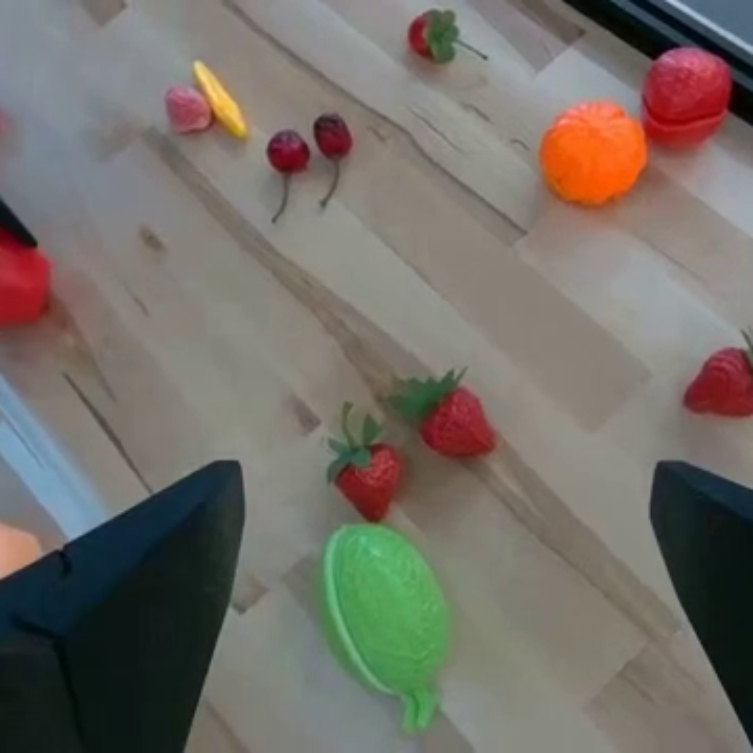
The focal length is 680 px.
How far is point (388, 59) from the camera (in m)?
0.41
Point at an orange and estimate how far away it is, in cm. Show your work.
Location: (595, 145)
Edges: (540, 152), (645, 152)
Apparent size = 645 − 540 = 105 px
True size ≈ 5.1 cm
Distance = focal length × true size ÷ apparent size = 680 × 5.1 ÷ 105 = 33.0 cm
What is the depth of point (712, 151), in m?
0.36
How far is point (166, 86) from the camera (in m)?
0.43
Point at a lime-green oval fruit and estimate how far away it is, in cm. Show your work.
Location: (385, 605)
Edges: (327, 628), (448, 628)
Apparent size = 448 − 327 = 121 px
True size ≈ 4.9 cm
Distance = focal length × true size ÷ apparent size = 680 × 4.9 ÷ 121 = 27.5 cm
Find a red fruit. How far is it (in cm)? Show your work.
Location: (733, 385)
Edges: (738, 349), (747, 415)
Apparent size = √((747 − 738)² + (415 − 349)²) = 67 px
True size ≈ 2.9 cm
Distance = focal length × true size ÷ apparent size = 680 × 2.9 ÷ 67 = 29.4 cm
